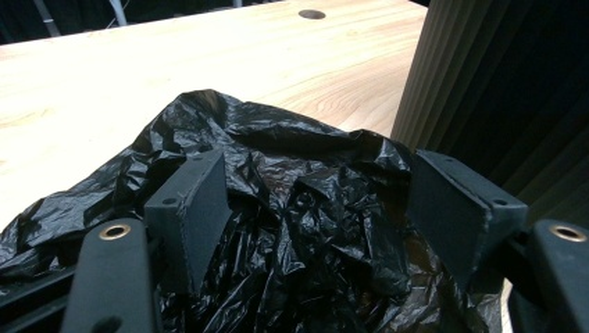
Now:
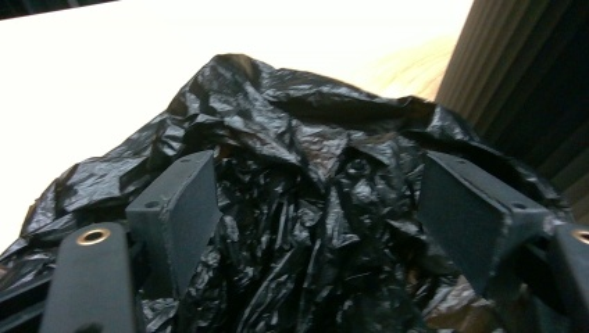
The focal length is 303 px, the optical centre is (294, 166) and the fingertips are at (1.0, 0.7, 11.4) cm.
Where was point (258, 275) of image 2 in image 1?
[215, 303]
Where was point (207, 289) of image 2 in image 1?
[165, 318]
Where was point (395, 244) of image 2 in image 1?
[345, 269]
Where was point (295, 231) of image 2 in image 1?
[252, 258]
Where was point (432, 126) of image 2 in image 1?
[379, 158]
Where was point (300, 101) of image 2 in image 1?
[262, 135]
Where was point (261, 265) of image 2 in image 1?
[219, 293]
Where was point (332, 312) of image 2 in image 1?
out of view
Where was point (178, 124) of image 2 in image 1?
[142, 160]
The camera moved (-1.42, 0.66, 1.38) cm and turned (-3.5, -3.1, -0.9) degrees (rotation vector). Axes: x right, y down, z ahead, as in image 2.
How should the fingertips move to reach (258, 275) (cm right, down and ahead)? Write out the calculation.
In image 1: (215, 303)
Lens distortion: small
Corrected for the turn = (215, 303) rotated by (3.5, 3.1, 0.9) degrees = (232, 279)
Parallax in x = 232 - 258 = -26 px
Pixels from centre = 232 - 294 = -62 px
Depth = (focal length * move right - pixels from centre * move ahead) / parallax = (303 * (-1.42) - (-62) * 1.38) / (-26) = (-430.26 - (-85.56)) / (-26) = -344.7 / (-26) = 13.3 cm
Right of the camera = (x - centre x) * depth / focal length = (258 - 294) * 13.3 / 303 = -1.6 cm
Down from the camera = (y - centre y) * depth / focal length = (275 - 166) * 13.3 / 303 = 4.8 cm
From the fingertips = (right, down, depth) - fingertips = (-1.6, 4.8, 13.3) - (1.0, 0.7, 11.4) = (-2.6, 4.1, 1.9) cm
If I closed now, would that point be between the fingertips? no
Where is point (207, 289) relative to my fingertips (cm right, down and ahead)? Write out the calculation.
In image 1: (165, 318)
Lens distortion: small
Corrected for the turn = (165, 318) rotated by (3.5, 3.1, 0.9) degrees = (185, 291)
Parallax in x = 185 - 207 = -22 px
Pixels from centre = 185 - 294 = -109 px
Depth = (focal length * move right - pixels from centre * move ahead) / parallax = (303 * (-1.42) - (-109) * 1.38) / (-22) = (-430.26 - (-150.42)) / (-22) = -279.84 / (-22) = 12.7 cm
Right of the camera = (x - centre x) * depth / focal length = (207 - 294) * 12.7 / 303 = -3.6 cm
Down from the camera = (y - centre y) * depth / focal length = (289 - 166) * 12.7 / 303 = 5.2 cm
From the fingertips = (right, down, depth) - fingertips = (-3.6, 5.2, 12.7) - (1.0, 0.7, 11.4) = (-4.6, 4.5, 1.3) cm
If I closed now, would that point be between the fingertips? no
